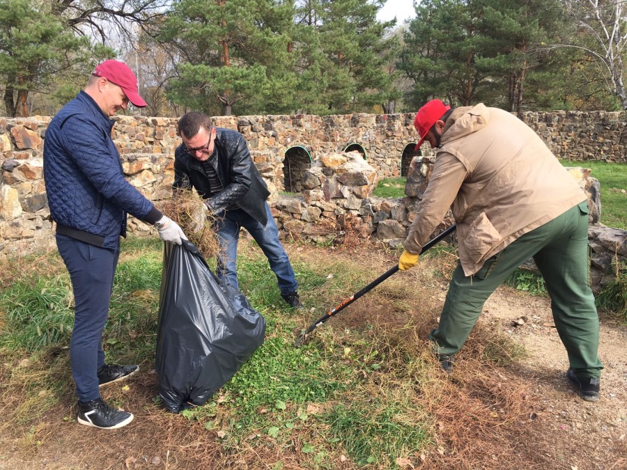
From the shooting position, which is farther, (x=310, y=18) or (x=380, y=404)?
(x=310, y=18)

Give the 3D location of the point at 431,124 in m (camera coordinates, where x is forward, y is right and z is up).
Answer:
(2.37, 0.68, 0.63)

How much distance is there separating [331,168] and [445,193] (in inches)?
137

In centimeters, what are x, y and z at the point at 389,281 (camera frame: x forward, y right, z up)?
(391, 71, -44)

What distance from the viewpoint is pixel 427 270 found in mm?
4375

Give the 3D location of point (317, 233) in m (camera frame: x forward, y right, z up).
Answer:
(5.61, 0.05, 0.02)

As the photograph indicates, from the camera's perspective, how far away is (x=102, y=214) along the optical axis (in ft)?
7.04

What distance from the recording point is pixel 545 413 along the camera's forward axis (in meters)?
2.37

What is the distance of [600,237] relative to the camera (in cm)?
373

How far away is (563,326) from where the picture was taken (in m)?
2.48

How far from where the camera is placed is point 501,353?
288cm

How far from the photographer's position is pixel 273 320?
3.27 meters

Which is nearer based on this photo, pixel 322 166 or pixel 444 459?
pixel 444 459

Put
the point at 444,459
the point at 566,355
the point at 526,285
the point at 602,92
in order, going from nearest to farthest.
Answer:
the point at 444,459 → the point at 566,355 → the point at 526,285 → the point at 602,92

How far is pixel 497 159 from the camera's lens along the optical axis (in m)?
2.20

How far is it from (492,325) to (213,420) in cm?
220

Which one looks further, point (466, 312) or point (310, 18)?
point (310, 18)

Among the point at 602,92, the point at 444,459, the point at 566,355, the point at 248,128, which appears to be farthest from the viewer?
the point at 602,92

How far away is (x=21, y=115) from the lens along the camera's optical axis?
13.7m

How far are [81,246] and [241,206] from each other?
120cm

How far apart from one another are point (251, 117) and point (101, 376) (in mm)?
10017

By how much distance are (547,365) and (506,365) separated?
285mm

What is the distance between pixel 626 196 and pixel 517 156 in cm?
734
